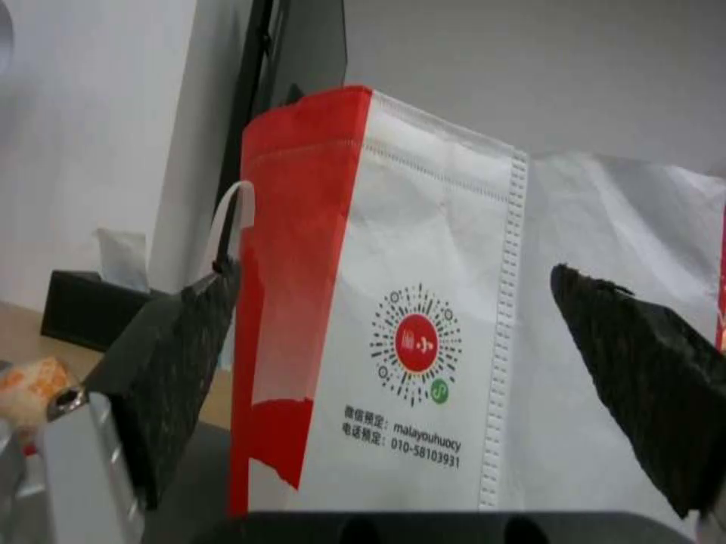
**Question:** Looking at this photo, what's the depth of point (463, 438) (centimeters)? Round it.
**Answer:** around 19cm

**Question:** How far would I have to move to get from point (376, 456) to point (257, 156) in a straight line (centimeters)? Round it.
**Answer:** around 16cm

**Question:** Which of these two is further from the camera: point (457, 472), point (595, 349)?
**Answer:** point (457, 472)

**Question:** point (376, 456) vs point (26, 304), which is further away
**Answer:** point (26, 304)

